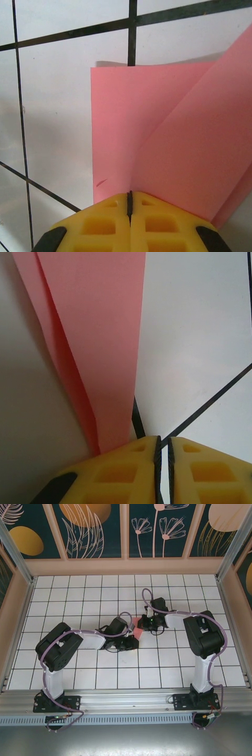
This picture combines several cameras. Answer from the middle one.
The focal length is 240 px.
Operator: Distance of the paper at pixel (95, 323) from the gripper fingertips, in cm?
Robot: 5.4 cm
